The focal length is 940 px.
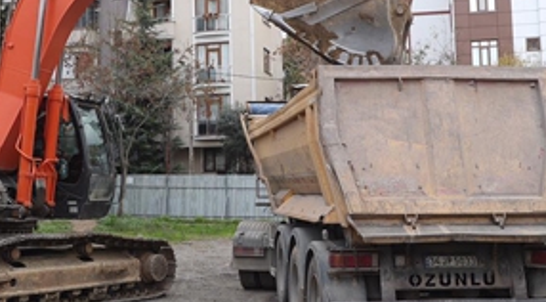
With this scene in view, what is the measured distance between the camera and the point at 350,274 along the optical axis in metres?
7.62

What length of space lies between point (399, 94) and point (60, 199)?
5.42 metres

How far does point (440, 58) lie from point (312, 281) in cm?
3791

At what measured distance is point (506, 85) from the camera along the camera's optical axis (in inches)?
321

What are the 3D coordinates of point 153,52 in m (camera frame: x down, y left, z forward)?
(-4.25, 5.16, 40.30)

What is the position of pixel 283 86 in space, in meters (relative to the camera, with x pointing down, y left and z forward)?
(-3.39, -0.54, 49.88)

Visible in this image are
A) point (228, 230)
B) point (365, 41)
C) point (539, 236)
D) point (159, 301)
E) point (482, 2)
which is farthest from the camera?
point (482, 2)

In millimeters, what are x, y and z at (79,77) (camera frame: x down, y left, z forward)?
(-3092, 8165, 39153)

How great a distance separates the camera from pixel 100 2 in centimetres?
5064

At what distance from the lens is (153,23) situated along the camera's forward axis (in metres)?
44.5

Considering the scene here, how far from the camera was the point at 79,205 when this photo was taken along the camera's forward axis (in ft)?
38.6

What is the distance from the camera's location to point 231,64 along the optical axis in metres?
49.3

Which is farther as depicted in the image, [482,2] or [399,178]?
[482,2]

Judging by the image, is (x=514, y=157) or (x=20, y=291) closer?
(x=514, y=157)

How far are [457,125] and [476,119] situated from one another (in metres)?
0.17

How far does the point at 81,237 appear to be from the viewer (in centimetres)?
1183

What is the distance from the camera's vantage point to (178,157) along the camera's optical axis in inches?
1951

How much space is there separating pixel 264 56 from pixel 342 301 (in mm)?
43440

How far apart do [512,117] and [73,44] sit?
109 ft

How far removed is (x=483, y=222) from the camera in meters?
7.64

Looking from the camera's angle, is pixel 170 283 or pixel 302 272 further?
pixel 170 283

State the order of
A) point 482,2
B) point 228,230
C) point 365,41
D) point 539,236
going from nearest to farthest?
point 539,236 < point 365,41 < point 228,230 < point 482,2

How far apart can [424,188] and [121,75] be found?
32.0 m
